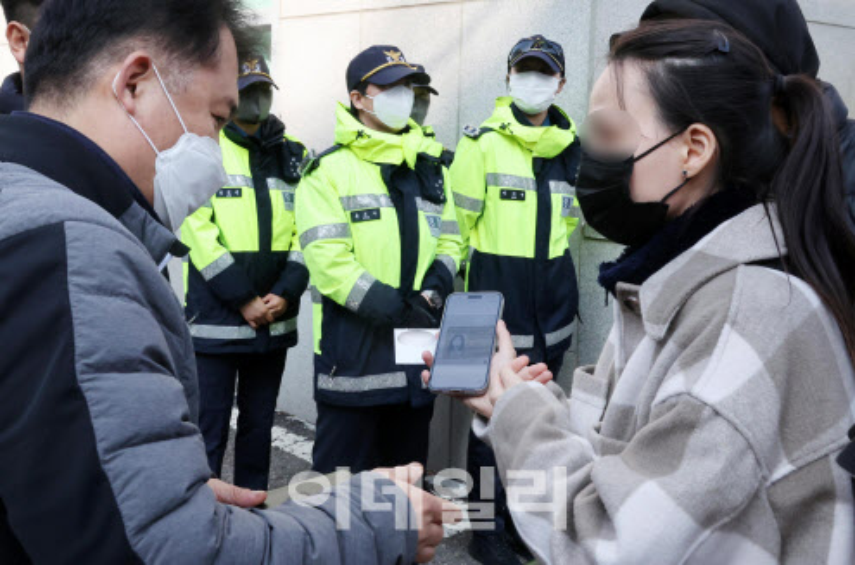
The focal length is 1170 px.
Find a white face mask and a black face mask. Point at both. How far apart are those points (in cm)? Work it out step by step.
White face mask: at (182, 170), depth: about 137.9 cm
Black face mask: at (619, 201), depth: about 137.3 cm
Gap across the image: about 51.6 cm
Depth gap = 137.9 - 137.3 = 0.6 cm
Distance = sqrt(gap across the image^2 + depth gap^2) = sqrt(51.6^2 + 0.6^2) = 51.6 cm
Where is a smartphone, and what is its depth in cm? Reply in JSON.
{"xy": [467, 342], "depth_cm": 153.5}
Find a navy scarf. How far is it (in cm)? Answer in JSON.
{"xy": [674, 239], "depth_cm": 129.0}
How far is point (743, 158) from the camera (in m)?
1.28
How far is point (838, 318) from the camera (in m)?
1.16
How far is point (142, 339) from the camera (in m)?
1.06
